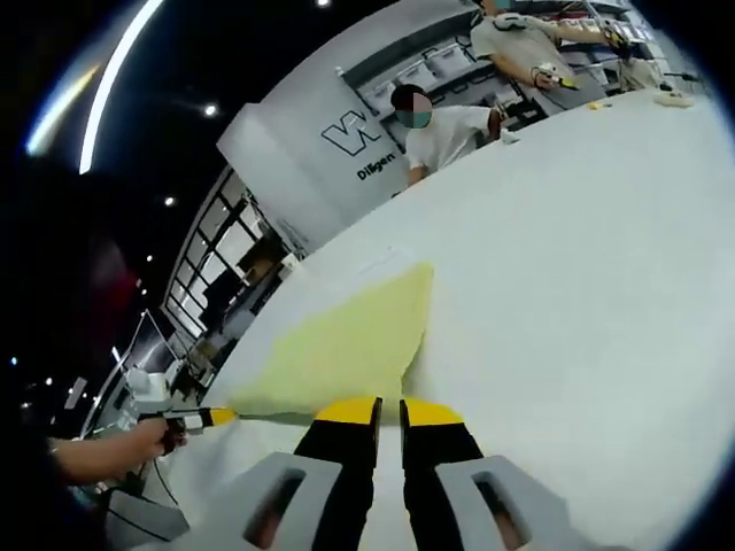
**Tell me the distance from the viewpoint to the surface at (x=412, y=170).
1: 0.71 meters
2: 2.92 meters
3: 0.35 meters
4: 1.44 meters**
4

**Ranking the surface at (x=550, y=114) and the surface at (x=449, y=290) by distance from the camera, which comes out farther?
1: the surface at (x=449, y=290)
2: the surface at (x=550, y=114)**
2

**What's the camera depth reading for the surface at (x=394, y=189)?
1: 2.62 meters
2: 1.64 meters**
1

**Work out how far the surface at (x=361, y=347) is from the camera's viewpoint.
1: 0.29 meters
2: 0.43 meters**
1

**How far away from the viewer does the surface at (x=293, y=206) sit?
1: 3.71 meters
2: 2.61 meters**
2

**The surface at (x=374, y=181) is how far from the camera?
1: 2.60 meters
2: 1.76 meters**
1

